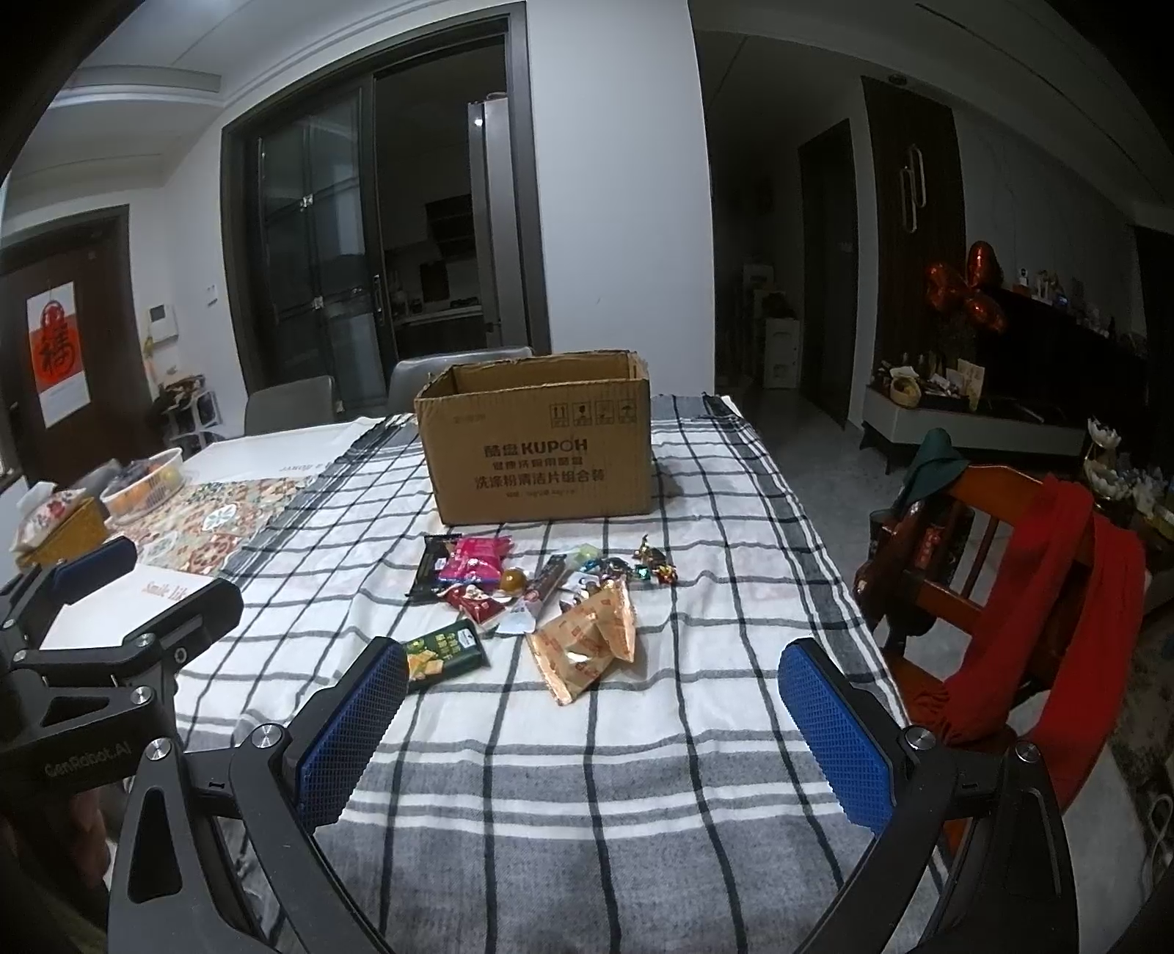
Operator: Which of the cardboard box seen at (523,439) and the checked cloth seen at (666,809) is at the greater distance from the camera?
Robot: cardboard box
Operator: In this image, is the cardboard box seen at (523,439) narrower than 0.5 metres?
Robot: yep
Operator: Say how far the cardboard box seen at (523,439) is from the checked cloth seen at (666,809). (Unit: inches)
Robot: 13.7
